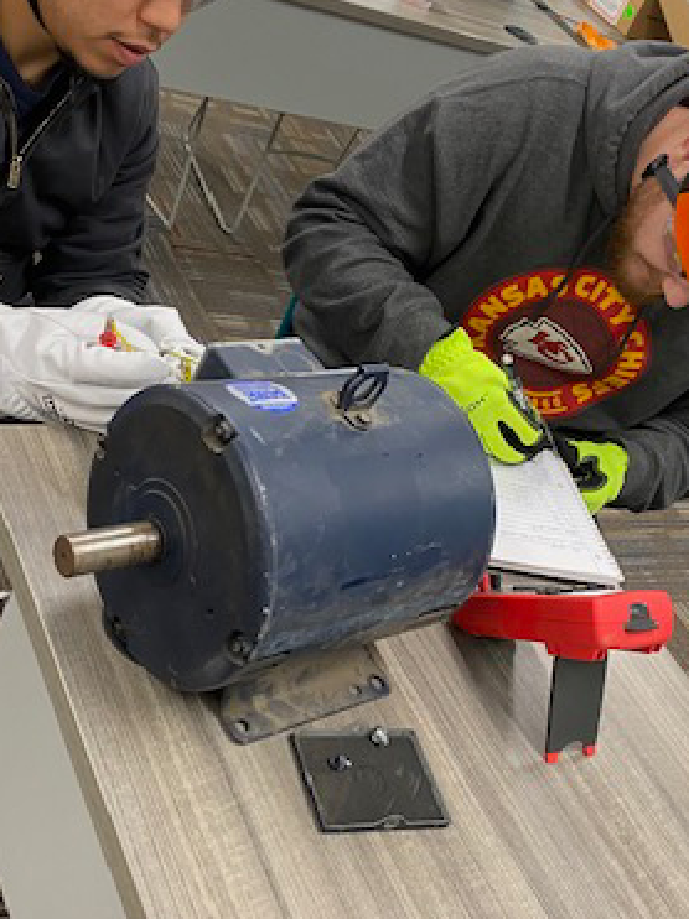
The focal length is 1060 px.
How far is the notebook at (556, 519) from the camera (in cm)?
104.5
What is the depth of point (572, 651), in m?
0.893
